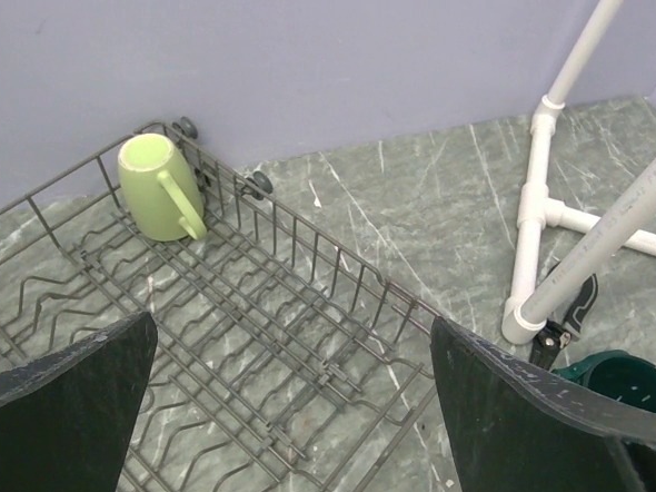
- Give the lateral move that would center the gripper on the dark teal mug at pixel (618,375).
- 0.293 metres right
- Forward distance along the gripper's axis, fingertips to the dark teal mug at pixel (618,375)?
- roughly 0.127 metres
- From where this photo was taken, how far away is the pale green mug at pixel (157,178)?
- roughly 0.493 metres
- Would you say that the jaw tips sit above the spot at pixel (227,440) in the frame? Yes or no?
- yes
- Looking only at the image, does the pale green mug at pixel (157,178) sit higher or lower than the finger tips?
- higher
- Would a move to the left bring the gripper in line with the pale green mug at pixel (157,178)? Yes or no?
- yes
